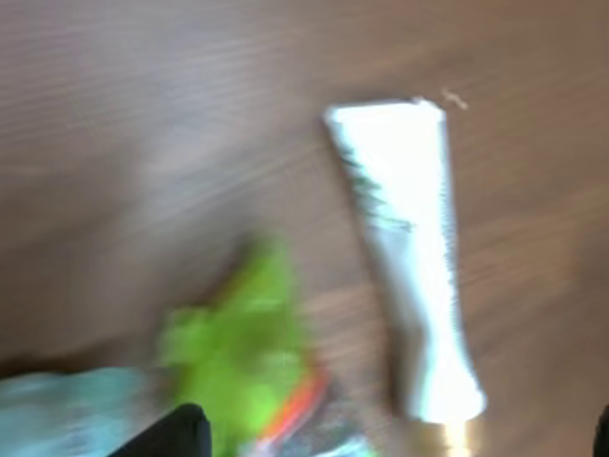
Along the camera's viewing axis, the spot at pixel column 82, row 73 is 288 millimetres out.
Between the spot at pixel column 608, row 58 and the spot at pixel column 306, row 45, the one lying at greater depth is the spot at pixel column 608, row 58.
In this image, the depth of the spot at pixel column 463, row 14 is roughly 341 millimetres.
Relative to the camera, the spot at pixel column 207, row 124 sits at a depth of 306 millimetres.
